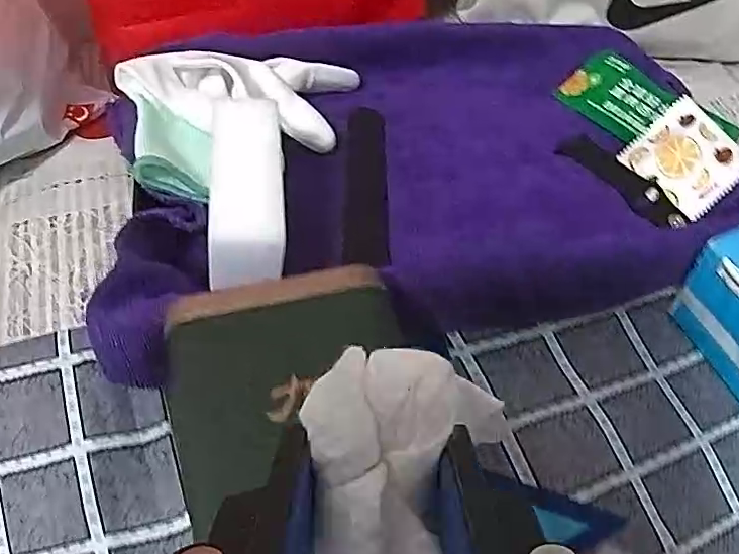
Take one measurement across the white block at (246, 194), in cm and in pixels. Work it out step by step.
Real span ≈ 2.9 cm
Endpoints: (209, 194), (282, 194)
Span in the image = 282 − 209 = 73 px
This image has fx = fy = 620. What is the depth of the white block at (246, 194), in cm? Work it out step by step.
Distance = focal length × real span / span in the image = 620 × 2.9 / 73 = 24.6 cm
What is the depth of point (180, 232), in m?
0.26
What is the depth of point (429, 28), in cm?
38.6
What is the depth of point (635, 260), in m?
0.27
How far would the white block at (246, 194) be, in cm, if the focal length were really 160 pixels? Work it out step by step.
Distance = focal length × real span / span in the image = 160 × 2.9 / 73 = 6.4 cm
